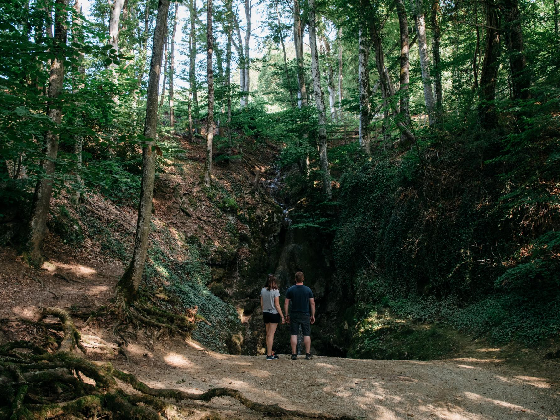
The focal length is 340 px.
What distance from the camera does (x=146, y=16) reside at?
22053mm

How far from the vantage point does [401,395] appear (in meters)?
4.65

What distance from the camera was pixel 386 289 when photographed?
11538mm

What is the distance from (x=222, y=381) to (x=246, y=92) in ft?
56.6

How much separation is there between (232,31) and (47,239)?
26.9 meters

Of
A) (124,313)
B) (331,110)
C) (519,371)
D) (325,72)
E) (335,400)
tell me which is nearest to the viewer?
(335,400)

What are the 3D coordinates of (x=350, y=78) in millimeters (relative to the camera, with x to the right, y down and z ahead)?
(8029, -14960, 38756)

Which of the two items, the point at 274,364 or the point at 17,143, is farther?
the point at 274,364

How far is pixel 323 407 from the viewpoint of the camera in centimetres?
425

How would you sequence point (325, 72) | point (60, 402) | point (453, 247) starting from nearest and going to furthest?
point (60, 402) → point (453, 247) → point (325, 72)

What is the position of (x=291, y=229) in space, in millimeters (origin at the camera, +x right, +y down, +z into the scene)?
(634, 1029, 17900)

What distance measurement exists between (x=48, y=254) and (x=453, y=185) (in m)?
11.8

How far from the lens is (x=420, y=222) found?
1086cm

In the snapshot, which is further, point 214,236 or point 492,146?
point 214,236

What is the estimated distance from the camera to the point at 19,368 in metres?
3.52

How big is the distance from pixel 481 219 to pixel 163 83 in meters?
25.6

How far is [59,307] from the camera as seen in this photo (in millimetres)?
6753

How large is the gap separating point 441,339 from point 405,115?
7549mm

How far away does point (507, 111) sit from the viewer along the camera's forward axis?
929 cm

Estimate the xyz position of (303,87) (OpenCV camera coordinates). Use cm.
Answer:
(153, -781, 2172)

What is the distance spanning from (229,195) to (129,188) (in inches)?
259

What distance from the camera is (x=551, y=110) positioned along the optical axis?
7.31m

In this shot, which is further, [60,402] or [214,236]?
[214,236]
